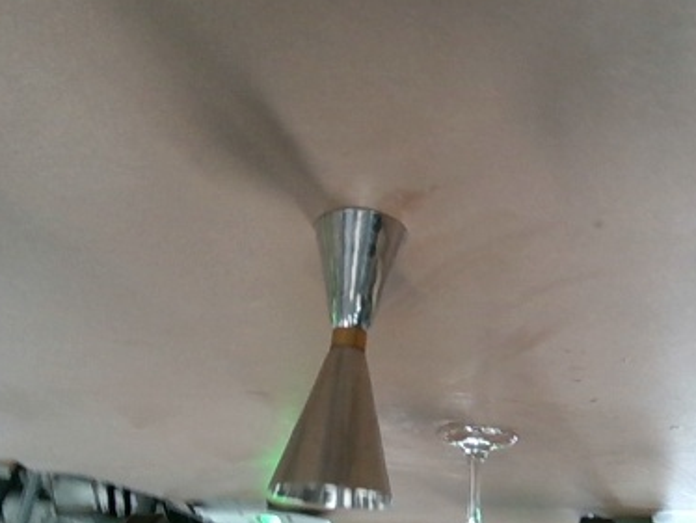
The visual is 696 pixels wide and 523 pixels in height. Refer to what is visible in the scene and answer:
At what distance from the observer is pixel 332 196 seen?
298mm

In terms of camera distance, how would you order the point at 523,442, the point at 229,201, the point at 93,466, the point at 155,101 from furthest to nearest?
1. the point at 93,466
2. the point at 523,442
3. the point at 229,201
4. the point at 155,101

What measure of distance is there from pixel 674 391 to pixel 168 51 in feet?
1.31

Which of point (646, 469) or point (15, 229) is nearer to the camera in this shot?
point (15, 229)

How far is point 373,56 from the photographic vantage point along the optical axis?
0.22 meters

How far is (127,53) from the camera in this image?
0.770ft

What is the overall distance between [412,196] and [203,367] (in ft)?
0.94

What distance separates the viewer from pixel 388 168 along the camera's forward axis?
0.28 meters

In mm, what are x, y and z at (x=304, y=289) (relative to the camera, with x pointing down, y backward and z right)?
(15, -385, -22)

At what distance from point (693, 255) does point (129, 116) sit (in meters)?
0.24

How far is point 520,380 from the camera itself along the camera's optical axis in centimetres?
48.4

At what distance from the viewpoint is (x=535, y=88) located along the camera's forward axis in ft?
0.74

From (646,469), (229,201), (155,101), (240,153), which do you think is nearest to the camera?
(155,101)

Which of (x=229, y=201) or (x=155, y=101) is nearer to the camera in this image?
(x=155, y=101)

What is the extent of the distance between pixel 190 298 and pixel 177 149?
0.15 meters

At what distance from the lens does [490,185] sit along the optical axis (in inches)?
10.94

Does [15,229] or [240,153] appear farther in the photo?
[15,229]

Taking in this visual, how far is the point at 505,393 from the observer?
51.4 centimetres

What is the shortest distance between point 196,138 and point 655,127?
16.3 centimetres

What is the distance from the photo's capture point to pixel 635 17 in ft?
0.64

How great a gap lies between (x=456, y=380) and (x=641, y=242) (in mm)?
222

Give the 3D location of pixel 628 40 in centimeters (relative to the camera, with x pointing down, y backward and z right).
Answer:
(-6.4, -20.2, 8.0)

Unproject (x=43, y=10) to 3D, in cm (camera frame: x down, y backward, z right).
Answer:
(-7.4, -22.3, -8.9)
